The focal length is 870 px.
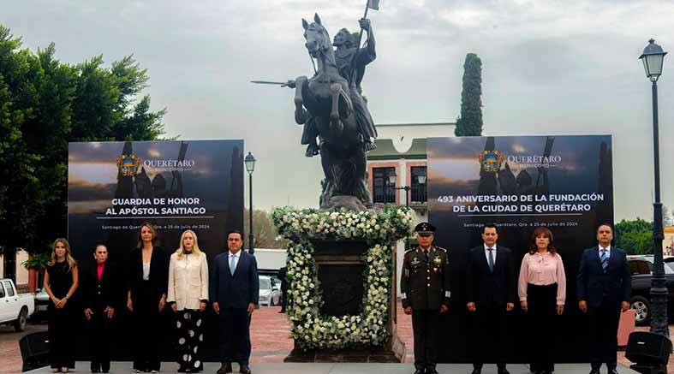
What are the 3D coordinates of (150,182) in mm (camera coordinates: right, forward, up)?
(-2542, 11844, 58)

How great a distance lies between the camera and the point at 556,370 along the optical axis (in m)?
10.9

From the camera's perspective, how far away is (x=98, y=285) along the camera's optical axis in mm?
11070

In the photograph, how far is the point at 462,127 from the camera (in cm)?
4934

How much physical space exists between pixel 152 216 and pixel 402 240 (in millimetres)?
3488

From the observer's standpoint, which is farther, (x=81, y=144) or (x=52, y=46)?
(x=52, y=46)

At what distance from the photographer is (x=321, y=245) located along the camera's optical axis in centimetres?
1179

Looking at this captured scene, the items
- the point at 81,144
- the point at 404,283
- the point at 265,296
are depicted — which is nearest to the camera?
the point at 404,283

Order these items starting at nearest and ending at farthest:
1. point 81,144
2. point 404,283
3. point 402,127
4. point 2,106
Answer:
point 404,283 → point 81,144 → point 2,106 → point 402,127

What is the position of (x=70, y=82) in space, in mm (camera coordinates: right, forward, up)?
(-6725, 21969, 2638)

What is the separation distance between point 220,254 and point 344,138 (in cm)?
268

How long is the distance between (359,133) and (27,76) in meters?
12.2

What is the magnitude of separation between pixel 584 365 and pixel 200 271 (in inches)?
199

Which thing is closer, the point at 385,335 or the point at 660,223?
the point at 385,335

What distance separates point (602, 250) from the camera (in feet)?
33.1

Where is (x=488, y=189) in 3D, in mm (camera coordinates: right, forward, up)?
(1974, 11328, -33)

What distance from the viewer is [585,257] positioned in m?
10.1

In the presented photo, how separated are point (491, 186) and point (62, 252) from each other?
5549 mm

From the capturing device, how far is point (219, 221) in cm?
1167

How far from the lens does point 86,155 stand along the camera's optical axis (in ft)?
39.4

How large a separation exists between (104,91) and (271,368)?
44.9 ft

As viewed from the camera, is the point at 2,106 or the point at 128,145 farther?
the point at 2,106

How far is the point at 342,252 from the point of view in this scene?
464 inches
